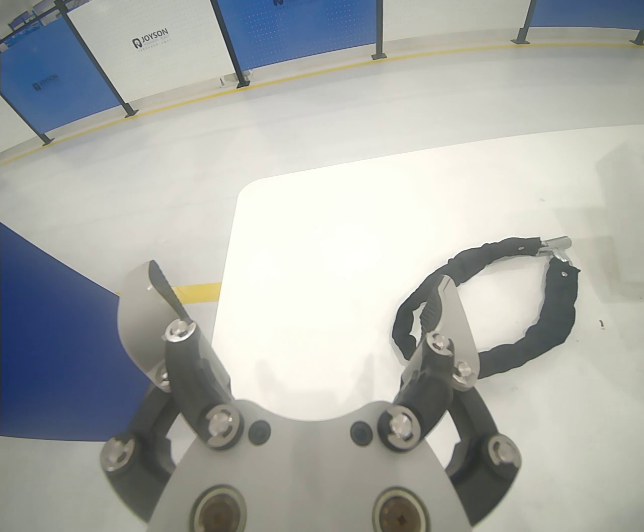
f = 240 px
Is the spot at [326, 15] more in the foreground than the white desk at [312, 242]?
no
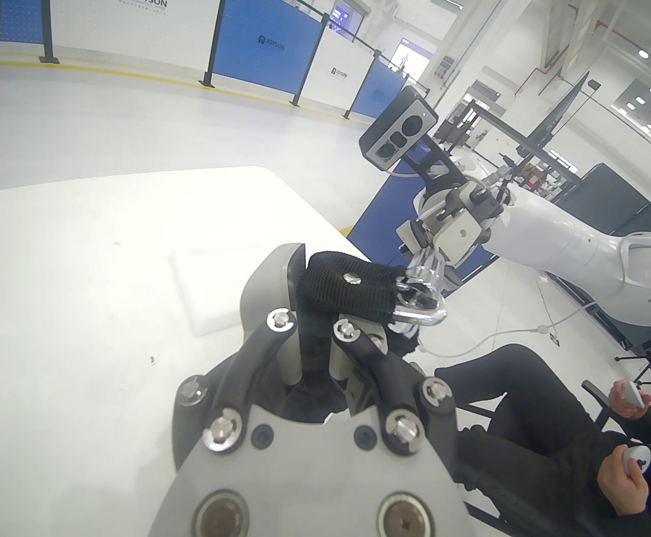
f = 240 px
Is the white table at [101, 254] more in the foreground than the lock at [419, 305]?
no
